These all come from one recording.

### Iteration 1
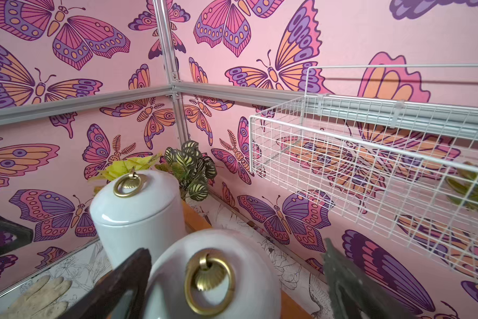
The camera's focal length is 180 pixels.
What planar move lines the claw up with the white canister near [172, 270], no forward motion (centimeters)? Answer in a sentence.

3.3 cm to the left and 0.2 cm down should do it.


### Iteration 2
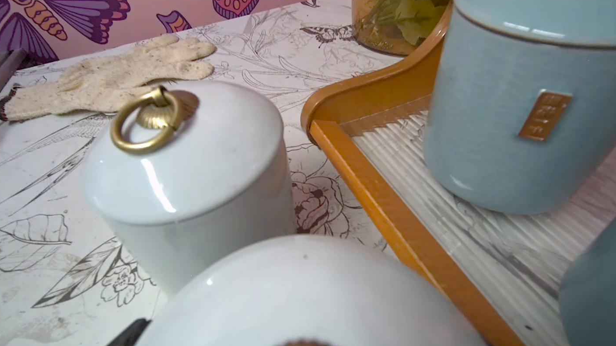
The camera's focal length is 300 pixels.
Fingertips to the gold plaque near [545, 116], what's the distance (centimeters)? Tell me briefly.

It measures 11.7 cm.

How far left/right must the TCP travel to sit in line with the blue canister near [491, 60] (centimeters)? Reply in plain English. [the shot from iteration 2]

7.5 cm to the right to line up with the blue canister near [491, 60].


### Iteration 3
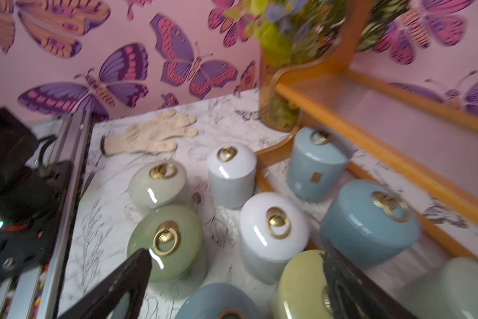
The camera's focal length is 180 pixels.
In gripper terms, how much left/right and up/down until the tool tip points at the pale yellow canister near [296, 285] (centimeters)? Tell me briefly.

Approximately 4.9 cm to the right and 6.4 cm down.

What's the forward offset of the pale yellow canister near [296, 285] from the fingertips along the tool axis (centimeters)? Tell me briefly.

Roughly 2.5 cm ahead of the tips.

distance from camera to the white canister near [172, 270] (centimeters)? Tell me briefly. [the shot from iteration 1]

The depth is 9.1 cm.

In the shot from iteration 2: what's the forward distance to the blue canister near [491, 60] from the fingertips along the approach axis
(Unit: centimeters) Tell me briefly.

5.8 cm more.

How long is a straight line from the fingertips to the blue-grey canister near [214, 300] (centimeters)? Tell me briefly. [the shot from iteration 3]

The gap is 7.2 cm.

